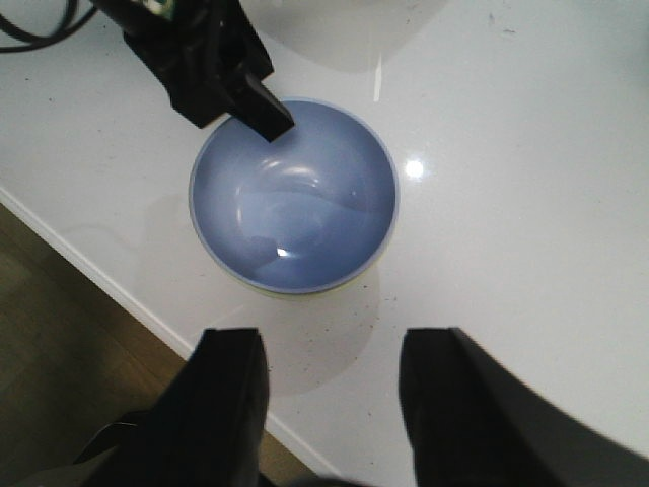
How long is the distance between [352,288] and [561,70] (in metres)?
0.278

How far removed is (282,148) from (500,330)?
7.95 inches

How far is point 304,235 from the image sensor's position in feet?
1.210

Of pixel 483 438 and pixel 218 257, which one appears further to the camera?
pixel 218 257

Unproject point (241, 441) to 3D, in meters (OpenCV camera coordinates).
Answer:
(-0.013, 0.035, 0.083)

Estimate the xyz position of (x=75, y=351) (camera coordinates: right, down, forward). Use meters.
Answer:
(-0.574, 0.280, 1.177)

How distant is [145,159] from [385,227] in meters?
0.222

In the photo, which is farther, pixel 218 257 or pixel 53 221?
pixel 53 221

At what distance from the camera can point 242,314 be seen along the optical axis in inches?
14.35

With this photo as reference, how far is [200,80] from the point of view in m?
0.244

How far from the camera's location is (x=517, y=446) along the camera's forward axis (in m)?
0.072

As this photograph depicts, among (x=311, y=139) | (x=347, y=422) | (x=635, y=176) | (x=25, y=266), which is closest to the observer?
(x=347, y=422)

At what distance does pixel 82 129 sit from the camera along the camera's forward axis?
1.436 feet

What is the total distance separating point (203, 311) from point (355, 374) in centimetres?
11.9

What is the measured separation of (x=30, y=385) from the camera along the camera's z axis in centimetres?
114.7

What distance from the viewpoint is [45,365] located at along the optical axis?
1165 millimetres

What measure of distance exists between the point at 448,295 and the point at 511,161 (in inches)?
5.12

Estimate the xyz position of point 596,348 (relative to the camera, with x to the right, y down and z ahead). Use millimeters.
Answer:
(189, 80, 346)

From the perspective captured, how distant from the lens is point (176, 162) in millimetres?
421

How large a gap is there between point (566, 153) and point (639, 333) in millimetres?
150

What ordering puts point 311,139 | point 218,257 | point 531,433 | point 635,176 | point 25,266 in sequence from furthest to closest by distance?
point 25,266 → point 635,176 → point 311,139 → point 218,257 → point 531,433

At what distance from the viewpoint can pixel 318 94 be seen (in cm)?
44.6

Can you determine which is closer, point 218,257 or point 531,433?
point 531,433
